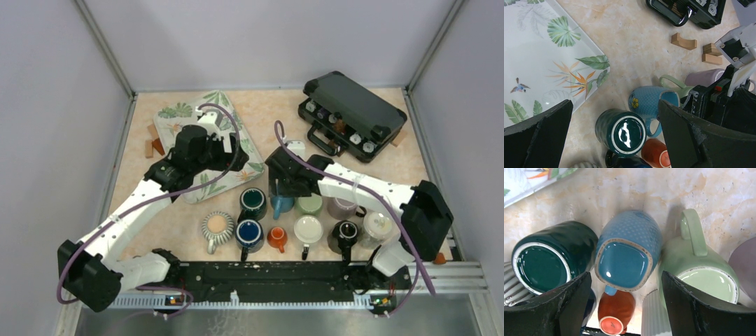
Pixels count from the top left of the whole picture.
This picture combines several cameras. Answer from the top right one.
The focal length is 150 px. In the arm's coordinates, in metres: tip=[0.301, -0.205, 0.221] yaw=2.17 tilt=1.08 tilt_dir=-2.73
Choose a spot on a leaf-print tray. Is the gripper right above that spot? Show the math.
Leaf-print tray: at (516, 52)
Spot straight below the gripper: (583, 107)
Gap right in the picture ≈ -0.140 m
Gap up in the picture ≈ 0.105 m
Picture right, in the arm's axes = (cos(yaw), sin(yaw)) = (cos(2.17), sin(2.17)) = (-0.564, 0.826)
Picture up, in the arm's axes = (-sin(yaw), cos(yaw)) = (-0.826, -0.564)
Move = gap right · picture right + gap up · picture up = -0.140 · (-0.564, 0.826) + 0.105 · (-0.826, -0.564) = (-0.008, -0.175) m
Goal = tip + move = (0.301, -0.205) + (-0.008, -0.175) = (0.293, -0.380) m
Length of the move = √((-0.008)² + (-0.175)²) = 0.175 m
Lined up (within 0.02 m)? 0.175 ≥ 0.02, so no
